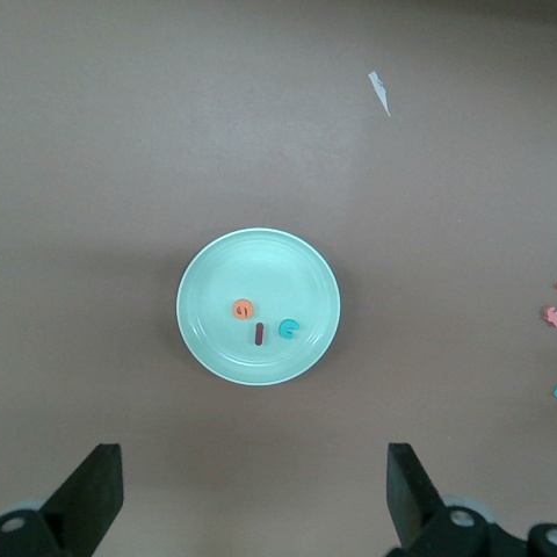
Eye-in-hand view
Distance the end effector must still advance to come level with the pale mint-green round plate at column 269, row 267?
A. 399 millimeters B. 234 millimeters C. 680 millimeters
A
